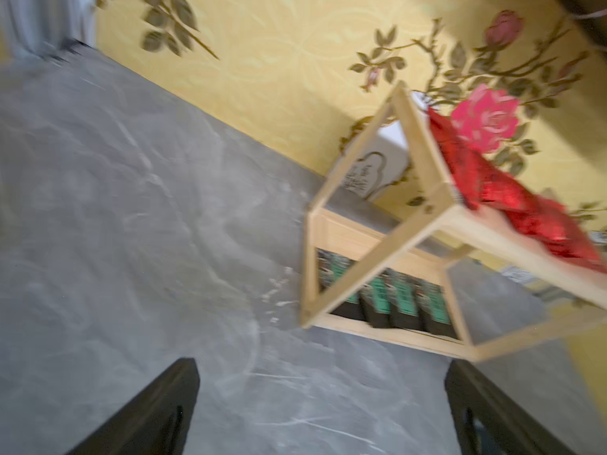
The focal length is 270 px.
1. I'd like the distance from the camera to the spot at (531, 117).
16.9 inches.
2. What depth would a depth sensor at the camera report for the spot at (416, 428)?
12.8 inches.
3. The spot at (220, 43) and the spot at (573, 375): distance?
37.0 inches.
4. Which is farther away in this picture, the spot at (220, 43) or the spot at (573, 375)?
The spot at (573, 375).
